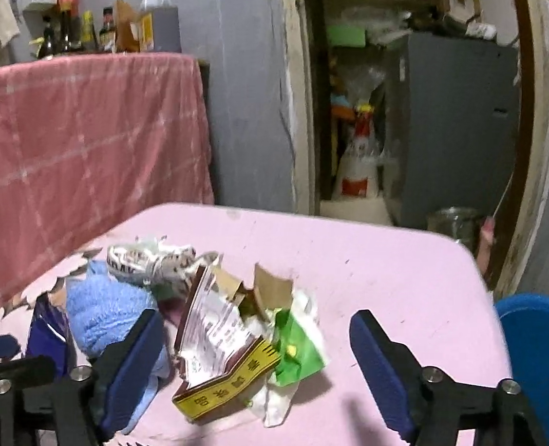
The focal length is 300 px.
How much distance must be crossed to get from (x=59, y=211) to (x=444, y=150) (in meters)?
1.144

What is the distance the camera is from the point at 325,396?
15.1 cm

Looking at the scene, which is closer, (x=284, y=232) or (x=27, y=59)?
(x=284, y=232)

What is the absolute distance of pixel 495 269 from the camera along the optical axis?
2.685 ft

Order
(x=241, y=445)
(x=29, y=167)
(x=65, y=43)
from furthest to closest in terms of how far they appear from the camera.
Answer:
1. (x=65, y=43)
2. (x=29, y=167)
3. (x=241, y=445)

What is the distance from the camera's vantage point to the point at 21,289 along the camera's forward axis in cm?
23.9

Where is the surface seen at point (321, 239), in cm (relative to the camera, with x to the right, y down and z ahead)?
(5.1, 1.8, 32.0)

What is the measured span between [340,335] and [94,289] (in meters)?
0.171

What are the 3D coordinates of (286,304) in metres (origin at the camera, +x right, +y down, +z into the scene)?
(0.007, 0.047, 0.168)

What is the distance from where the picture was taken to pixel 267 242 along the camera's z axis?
32.3 centimetres

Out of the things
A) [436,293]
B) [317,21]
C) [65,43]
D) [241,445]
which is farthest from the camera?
[317,21]

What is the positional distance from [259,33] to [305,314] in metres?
0.701

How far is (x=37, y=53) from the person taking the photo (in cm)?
58.3

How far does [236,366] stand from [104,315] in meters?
0.089

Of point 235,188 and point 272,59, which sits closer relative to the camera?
point 272,59

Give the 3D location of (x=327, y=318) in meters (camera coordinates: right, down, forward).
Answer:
(0.040, 0.071, 0.214)

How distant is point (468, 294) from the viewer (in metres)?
0.218

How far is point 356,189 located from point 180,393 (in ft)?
5.249

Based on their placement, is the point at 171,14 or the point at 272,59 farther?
the point at 272,59

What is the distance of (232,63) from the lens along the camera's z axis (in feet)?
2.230

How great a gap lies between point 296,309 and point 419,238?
210mm

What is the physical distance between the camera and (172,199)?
1.884 feet

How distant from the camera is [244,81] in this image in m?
0.695
